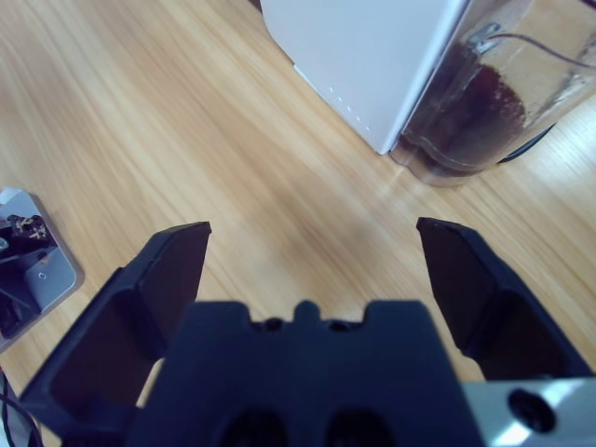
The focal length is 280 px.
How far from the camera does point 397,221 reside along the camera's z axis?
23.9cm

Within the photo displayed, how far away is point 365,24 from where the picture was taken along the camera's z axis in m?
0.157

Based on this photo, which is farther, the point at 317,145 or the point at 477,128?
the point at 317,145

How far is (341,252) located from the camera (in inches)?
9.31

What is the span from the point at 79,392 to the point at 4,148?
348mm

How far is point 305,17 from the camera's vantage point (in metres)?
0.199

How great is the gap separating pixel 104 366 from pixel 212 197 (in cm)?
19.7

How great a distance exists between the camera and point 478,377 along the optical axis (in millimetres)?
205

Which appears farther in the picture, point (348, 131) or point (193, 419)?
point (348, 131)

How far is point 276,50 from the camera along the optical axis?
0.272m

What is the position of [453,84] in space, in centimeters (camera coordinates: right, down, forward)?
(8.0, -8.3, 14.9)

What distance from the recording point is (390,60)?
0.160 meters

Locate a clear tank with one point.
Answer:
[480, 92]

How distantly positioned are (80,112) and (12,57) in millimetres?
129

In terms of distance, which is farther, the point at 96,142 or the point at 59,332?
the point at 96,142

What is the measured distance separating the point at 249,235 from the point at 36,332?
0.665 ft

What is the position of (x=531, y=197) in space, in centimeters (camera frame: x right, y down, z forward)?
(19.6, -3.4, 23.8)

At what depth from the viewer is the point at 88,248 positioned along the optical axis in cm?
24.3
